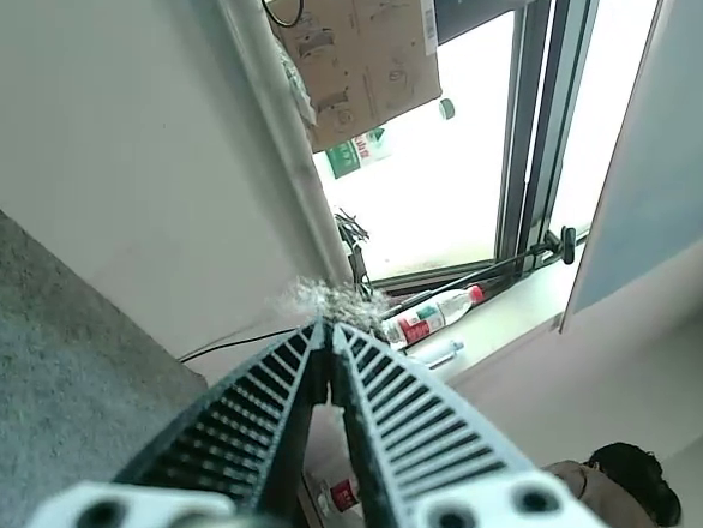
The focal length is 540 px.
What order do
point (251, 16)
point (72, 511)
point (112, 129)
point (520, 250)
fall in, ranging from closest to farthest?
1. point (72, 511)
2. point (251, 16)
3. point (112, 129)
4. point (520, 250)

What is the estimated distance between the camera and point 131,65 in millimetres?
418

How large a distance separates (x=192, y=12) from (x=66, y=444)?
12.72 inches

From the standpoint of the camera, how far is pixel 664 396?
195.7cm

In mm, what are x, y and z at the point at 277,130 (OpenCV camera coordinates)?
(-63, -115, 466)

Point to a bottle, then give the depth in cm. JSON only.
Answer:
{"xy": [433, 318], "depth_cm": 95.0}

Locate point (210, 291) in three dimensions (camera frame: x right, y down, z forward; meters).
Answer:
(-0.165, 0.031, 0.637)

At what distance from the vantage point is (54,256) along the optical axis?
1.722 feet

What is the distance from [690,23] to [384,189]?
0.410m

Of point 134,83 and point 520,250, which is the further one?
point 520,250

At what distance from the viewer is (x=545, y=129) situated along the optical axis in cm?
76.5

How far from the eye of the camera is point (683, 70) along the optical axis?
59.1 cm

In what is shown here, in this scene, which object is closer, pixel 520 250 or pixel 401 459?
pixel 401 459

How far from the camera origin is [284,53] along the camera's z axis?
42.9 centimetres

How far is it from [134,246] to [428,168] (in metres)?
0.434

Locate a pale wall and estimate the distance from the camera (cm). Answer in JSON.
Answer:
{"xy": [124, 150], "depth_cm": 46.6}

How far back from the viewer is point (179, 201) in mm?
527

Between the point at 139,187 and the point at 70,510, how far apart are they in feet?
1.529

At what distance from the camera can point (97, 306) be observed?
564mm

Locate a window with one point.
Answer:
(482,150)
